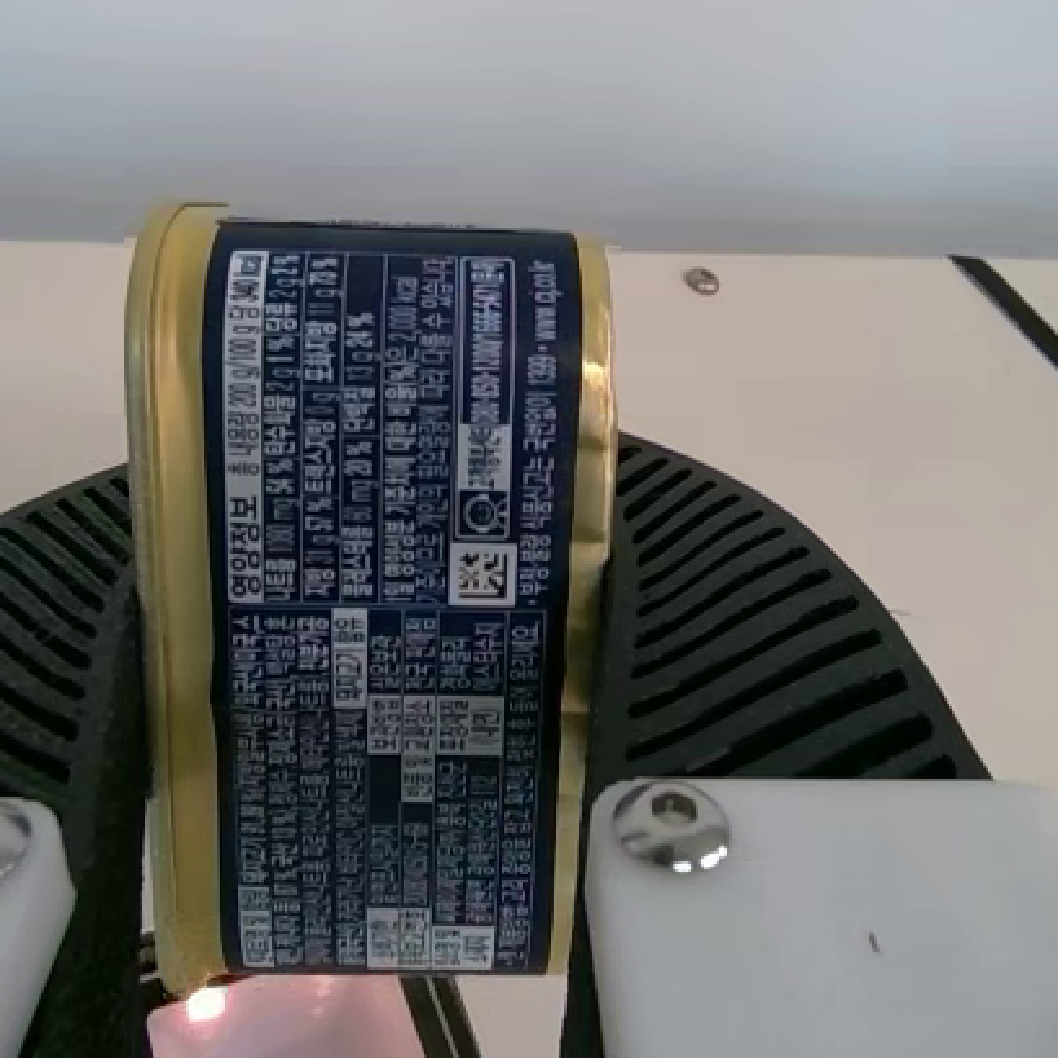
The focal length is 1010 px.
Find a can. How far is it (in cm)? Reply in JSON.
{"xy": [371, 410], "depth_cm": 9.9}
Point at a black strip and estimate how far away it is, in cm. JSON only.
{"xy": [981, 272], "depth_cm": 46.9}
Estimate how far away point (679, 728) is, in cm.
8.3
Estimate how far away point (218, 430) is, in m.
0.098
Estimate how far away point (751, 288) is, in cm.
39.6
